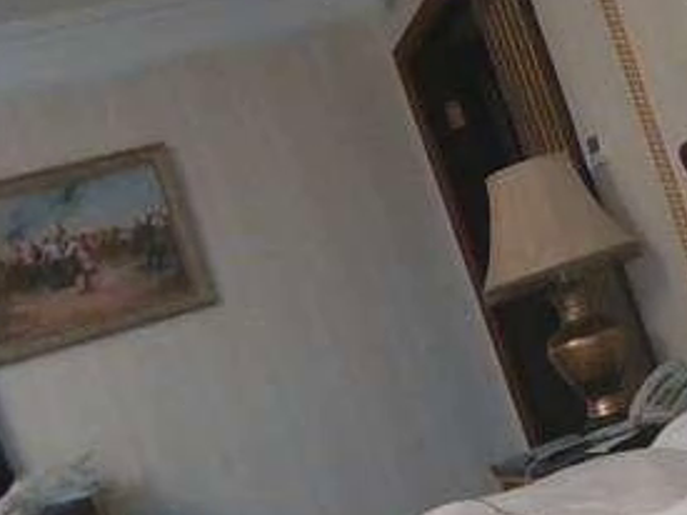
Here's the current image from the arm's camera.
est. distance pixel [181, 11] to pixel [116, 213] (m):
0.8
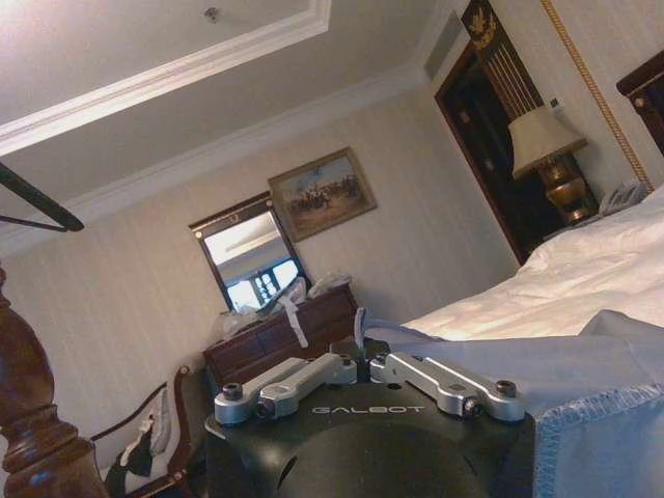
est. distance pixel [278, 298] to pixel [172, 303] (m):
1.0
